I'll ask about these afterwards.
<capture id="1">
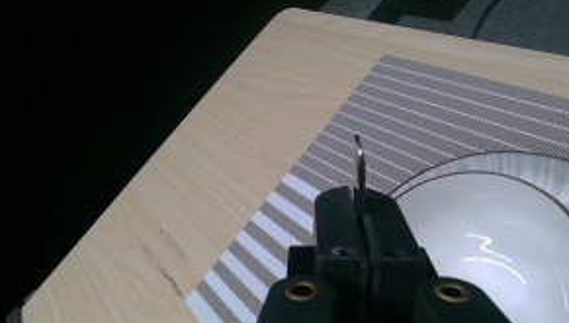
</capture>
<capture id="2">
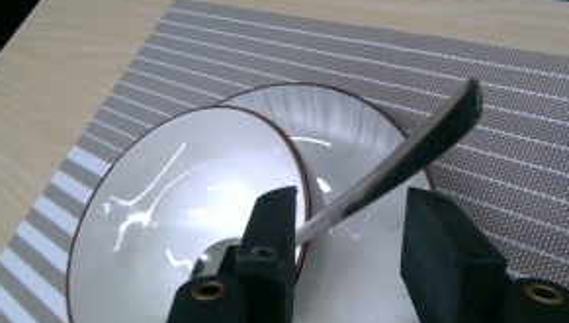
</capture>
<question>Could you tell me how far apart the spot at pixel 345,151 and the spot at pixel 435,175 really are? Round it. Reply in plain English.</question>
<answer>Going straight from the spot at pixel 345,151 to the spot at pixel 435,175 covers 5 cm.</answer>
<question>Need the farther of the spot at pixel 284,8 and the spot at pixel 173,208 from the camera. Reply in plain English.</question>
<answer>Measured from the camera, the farther of the spot at pixel 284,8 and the spot at pixel 173,208 is the spot at pixel 284,8.</answer>
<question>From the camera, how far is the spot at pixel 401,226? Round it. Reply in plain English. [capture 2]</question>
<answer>The depth at the spot at pixel 401,226 is 19 cm.</answer>
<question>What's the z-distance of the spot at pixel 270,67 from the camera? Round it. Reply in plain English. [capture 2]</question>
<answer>In camera coordinates, the spot at pixel 270,67 has a depth of 29 cm.</answer>
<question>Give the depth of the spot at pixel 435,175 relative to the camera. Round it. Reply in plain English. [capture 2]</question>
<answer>From the lens, the spot at pixel 435,175 is about 21 cm away.</answer>
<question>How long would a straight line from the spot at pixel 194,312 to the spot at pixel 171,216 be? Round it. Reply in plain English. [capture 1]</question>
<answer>The distance of the spot at pixel 194,312 from the spot at pixel 171,216 is about 12 cm.</answer>
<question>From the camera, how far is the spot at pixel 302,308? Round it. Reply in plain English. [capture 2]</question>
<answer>From the lens, the spot at pixel 302,308 is about 20 cm away.</answer>
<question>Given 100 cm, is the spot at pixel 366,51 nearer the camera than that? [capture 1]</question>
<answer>Yes</answer>
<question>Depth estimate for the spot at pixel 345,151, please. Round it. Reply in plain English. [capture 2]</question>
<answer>The range from the camera to the spot at pixel 345,151 is 22 cm.</answer>
